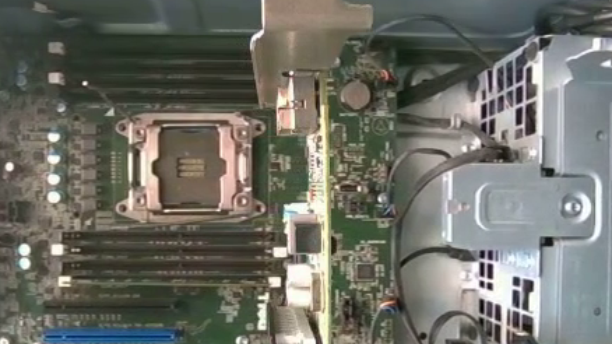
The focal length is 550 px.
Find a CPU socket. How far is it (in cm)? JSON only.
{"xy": [189, 168], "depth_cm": 37.9}
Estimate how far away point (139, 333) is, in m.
0.379
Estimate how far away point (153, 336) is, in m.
0.380
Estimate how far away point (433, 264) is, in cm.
40.1
